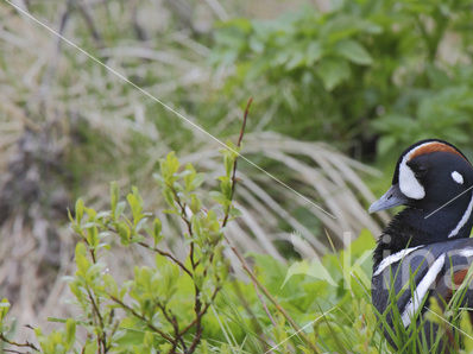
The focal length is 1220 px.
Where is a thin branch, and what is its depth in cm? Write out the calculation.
Location: (235, 162)
Endpoints: (222, 227), (250, 98)
Size in pixels = √((250 - 222)² + (227 - 98)²) = 132 px
Physical size ≈ 12.5 cm
Distance = focal length · physical size / size in pixels = 1220 · 12.5 / 132 = 115.5 cm
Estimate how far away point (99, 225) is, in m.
1.141
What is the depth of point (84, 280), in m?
1.102
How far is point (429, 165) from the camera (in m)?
1.471
